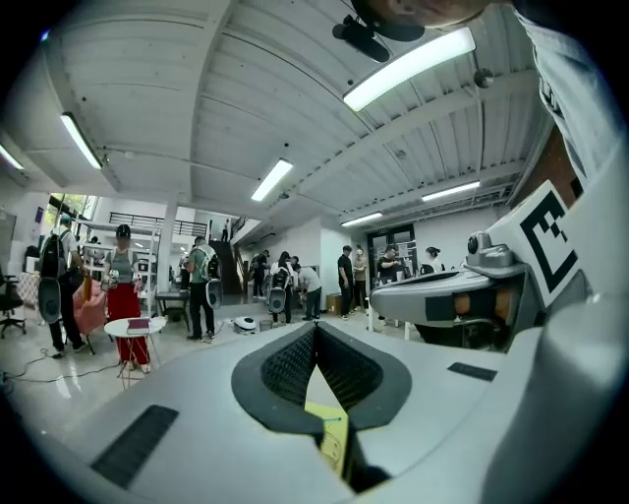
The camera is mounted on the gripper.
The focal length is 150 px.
Compared to the surface at (303, 149), how much farther from the lens is the surface at (332, 224)? Report lengths in feet. No need to be exact. Digits only. -> 9
If I'm looking through this camera, how far away is the surface at (316, 231)? Report lengths in feet. No need to be exact. Digits only. -> 15
farther from camera: the surface at (274, 243) or the surface at (275, 214)? -> surface at (274, 243)
Are the camera and the surface at (307, 203) more than 26 feet apart? Return a boolean. -> False
Are the camera and the surface at (312, 166) more than 20 feet apart? Return a boolean. -> False
Checking: how far is the surface at (274, 243) from the surface at (316, 231)? Report lengths in feet. No need to be exact. Digits only. -> 8
